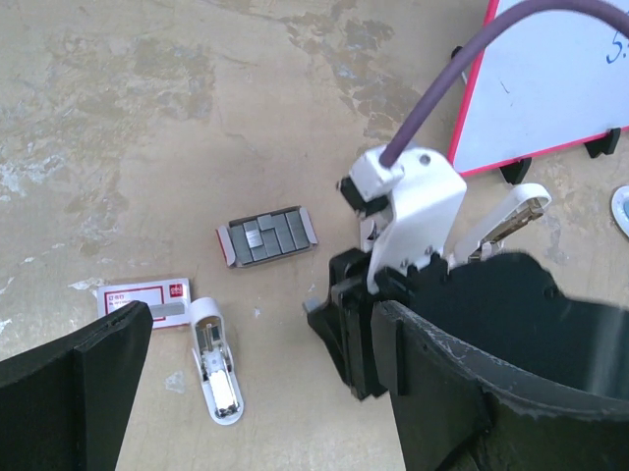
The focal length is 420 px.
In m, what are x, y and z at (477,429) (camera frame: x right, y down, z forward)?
(0.029, 0.035, 0.077)

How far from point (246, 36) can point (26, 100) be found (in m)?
0.208

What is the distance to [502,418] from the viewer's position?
6.9 centimetres

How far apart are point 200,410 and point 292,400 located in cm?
7.5

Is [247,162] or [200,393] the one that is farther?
[247,162]

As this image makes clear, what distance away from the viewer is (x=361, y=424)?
36.6 cm

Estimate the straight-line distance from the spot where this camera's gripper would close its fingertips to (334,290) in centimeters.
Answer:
9.3

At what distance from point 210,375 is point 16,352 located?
0.143m

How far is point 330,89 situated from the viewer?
1.427 feet

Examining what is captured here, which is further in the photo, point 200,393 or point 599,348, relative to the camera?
point 200,393

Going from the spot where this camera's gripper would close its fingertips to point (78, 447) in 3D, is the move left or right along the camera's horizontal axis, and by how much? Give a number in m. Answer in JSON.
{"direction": "left", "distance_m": 0.037}

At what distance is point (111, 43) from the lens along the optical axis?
36.9 cm

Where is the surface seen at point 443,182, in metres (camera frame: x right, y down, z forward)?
(0.067, -0.028, 0.225)

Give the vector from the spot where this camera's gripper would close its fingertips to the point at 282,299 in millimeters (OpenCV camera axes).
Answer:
(-12, 30, 221)

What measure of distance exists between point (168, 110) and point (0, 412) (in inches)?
13.71

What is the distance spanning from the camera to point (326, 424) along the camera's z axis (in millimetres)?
357

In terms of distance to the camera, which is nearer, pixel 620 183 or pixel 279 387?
pixel 279 387

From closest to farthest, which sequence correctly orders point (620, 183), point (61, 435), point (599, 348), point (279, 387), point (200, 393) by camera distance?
point (61, 435) → point (599, 348) → point (200, 393) → point (279, 387) → point (620, 183)

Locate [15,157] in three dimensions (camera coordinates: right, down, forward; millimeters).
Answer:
(-240, -63, 321)

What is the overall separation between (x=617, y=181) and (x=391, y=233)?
1.553 feet

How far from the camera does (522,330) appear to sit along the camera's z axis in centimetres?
14.0

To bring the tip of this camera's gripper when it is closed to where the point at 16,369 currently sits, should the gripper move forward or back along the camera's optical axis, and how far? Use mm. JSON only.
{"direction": "back", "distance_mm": 68}

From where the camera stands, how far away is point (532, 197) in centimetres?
34.0

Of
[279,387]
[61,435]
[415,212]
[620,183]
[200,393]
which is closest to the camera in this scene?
[61,435]

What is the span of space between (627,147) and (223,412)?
23.14 inches

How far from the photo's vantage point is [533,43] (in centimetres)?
36.5

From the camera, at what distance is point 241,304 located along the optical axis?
356mm
